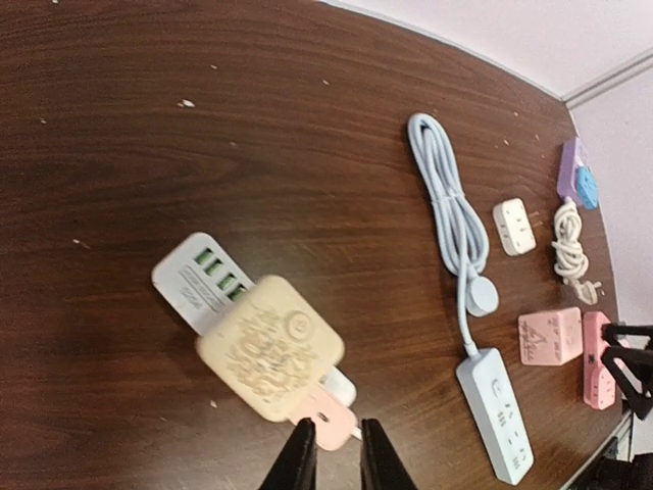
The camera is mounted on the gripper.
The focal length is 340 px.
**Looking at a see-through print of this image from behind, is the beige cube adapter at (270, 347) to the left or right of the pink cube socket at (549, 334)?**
Right.

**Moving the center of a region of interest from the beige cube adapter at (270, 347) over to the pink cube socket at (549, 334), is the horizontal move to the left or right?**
Right.

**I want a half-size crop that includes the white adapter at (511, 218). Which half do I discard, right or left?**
Left.

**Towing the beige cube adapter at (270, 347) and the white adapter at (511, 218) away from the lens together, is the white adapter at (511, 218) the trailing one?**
No.

